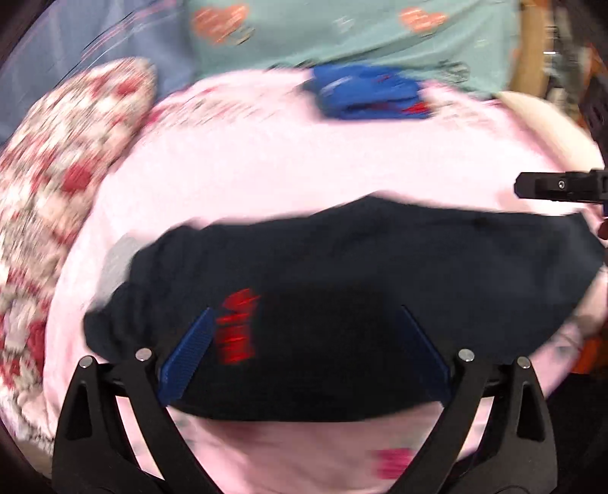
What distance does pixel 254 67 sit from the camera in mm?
523

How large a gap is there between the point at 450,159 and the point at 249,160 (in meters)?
0.304

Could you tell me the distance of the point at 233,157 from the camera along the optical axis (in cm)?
30.1

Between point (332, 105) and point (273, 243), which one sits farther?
point (332, 105)

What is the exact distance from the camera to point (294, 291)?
0.149m

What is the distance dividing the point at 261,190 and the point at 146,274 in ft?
0.519

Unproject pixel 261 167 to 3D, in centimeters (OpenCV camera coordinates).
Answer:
(-5.3, -9.5, 28.2)

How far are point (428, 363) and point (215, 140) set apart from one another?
39.0cm

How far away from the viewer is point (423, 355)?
0.074m

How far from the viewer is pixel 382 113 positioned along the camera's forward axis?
359 millimetres

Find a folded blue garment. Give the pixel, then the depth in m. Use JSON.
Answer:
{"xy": [368, 95], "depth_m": 0.328}

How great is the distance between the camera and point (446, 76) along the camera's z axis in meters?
0.546

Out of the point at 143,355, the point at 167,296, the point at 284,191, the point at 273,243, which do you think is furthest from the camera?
the point at 284,191

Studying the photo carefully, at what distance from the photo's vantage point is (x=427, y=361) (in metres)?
0.070

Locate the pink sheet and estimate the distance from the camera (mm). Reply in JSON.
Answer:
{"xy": [304, 163], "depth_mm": 286}

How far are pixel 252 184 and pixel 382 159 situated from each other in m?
0.174

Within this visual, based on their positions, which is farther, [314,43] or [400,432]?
[314,43]

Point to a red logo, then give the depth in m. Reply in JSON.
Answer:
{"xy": [236, 326], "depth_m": 0.135}

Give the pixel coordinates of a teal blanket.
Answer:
(342, 30)

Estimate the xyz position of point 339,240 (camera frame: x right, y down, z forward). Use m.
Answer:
(0.027, -0.002, 0.174)

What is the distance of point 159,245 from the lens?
0.153 metres
